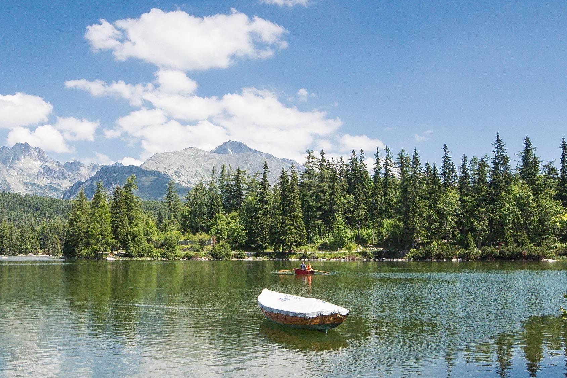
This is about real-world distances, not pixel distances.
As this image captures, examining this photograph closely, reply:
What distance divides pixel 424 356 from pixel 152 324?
1529 cm

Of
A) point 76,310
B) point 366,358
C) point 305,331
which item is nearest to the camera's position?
point 366,358

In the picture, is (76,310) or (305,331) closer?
(305,331)

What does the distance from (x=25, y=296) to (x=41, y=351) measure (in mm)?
25879

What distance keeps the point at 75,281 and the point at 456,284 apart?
40321mm

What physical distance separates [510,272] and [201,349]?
6211 centimetres

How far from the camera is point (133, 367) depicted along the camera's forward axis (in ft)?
67.2

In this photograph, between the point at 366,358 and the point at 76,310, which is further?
the point at 76,310

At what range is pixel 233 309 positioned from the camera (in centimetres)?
3871

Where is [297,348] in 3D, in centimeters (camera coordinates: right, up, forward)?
(55, -694, 2466)

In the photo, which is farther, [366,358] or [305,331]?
[305,331]

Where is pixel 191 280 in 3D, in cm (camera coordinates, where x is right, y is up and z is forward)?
(-1067, -1056, 6478)

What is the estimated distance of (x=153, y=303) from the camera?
1650 inches

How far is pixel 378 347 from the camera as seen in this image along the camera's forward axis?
24.7m

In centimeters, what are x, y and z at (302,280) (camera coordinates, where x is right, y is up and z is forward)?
(197, -1020, 6285)

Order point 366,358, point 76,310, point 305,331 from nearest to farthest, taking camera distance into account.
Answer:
point 366,358 < point 305,331 < point 76,310

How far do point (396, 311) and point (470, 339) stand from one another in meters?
10.2

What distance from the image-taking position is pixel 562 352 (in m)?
23.5

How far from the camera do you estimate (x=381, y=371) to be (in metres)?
20.2

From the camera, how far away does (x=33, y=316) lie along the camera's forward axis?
112 ft

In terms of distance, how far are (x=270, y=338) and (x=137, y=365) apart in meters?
8.13

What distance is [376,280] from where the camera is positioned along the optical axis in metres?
63.2

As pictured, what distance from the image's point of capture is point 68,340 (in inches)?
1011
